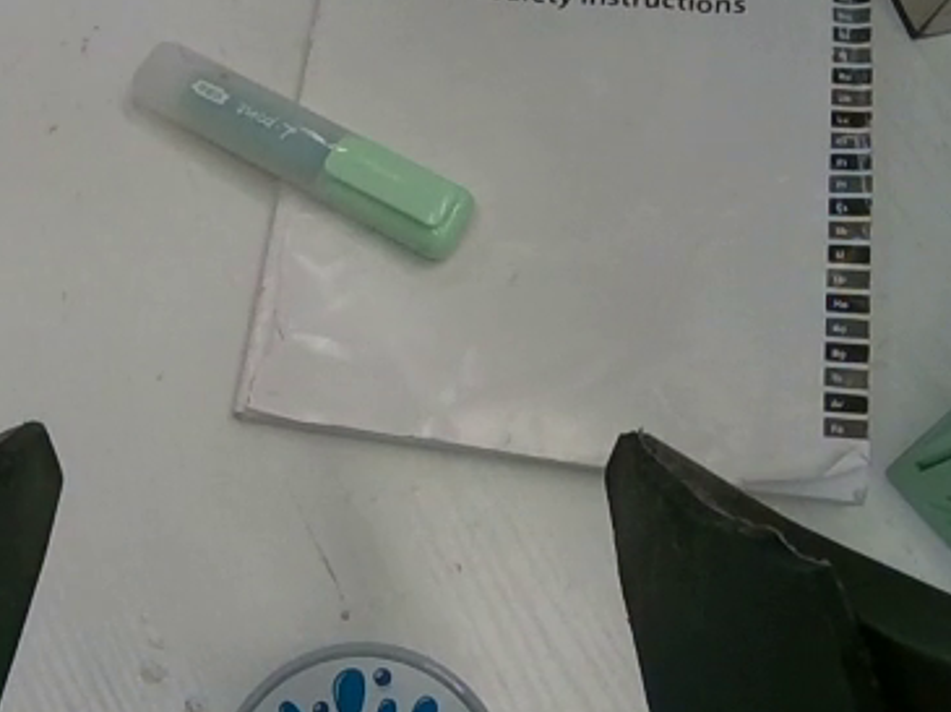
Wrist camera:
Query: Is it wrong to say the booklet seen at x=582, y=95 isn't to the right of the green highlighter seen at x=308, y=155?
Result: yes
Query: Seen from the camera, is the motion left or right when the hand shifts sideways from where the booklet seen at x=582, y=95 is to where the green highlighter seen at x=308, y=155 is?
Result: left
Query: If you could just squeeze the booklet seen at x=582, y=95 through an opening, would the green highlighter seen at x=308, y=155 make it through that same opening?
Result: yes
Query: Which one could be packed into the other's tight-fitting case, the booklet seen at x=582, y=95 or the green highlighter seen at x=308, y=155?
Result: the green highlighter
